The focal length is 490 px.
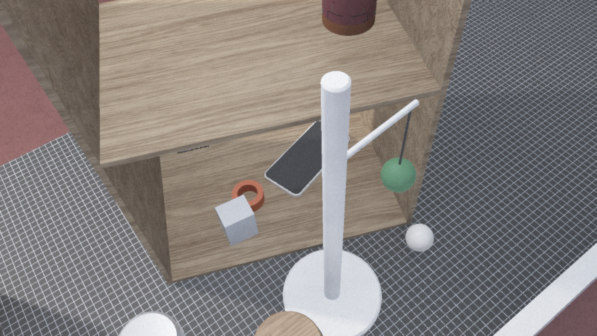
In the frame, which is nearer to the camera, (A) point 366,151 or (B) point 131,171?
(B) point 131,171

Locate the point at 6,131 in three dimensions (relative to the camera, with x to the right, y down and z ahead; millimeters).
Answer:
(-1266, -157, 2109)

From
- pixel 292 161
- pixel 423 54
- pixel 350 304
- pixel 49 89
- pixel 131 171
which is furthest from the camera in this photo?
pixel 292 161

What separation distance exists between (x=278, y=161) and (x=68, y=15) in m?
0.401

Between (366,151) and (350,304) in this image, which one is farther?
(366,151)

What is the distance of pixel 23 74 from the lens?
232.9 cm

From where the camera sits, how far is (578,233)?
718 mm

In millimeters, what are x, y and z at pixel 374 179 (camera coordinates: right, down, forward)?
(123, 19, 784)

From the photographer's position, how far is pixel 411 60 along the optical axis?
54.3 centimetres

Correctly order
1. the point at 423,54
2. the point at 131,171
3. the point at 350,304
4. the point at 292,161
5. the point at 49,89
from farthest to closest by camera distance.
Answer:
the point at 292,161 → the point at 350,304 → the point at 131,171 → the point at 423,54 → the point at 49,89

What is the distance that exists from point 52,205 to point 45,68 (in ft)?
1.556

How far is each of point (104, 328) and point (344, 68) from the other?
0.475 metres

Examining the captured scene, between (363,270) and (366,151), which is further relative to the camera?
(366,151)

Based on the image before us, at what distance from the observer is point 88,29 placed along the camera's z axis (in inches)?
21.74

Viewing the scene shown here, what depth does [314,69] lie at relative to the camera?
54.2 centimetres

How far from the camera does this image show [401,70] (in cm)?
53.4

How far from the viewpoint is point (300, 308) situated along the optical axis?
0.656m

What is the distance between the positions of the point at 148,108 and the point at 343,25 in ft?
0.784

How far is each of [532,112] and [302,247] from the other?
0.485 meters

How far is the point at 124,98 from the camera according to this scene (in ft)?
1.732

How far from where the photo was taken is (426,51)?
52.7 centimetres

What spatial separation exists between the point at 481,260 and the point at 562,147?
269 millimetres

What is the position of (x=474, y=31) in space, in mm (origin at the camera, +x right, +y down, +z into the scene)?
(362, -281, 1003)
